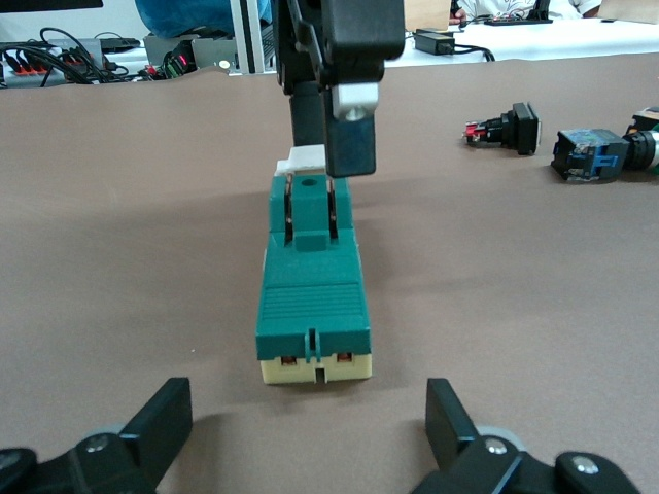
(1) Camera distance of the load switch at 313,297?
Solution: That's 0.160 m.
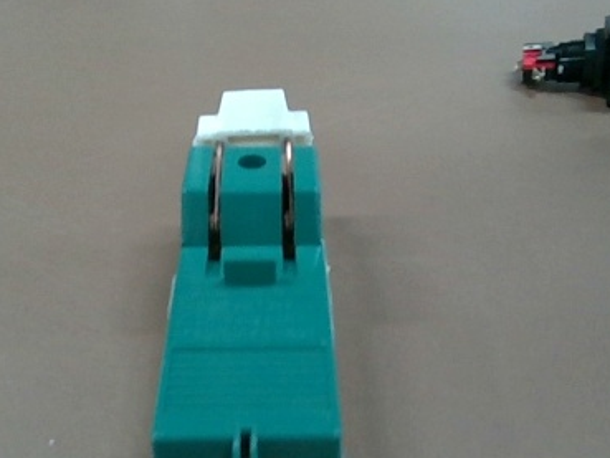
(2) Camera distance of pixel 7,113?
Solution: That's 0.329 m.
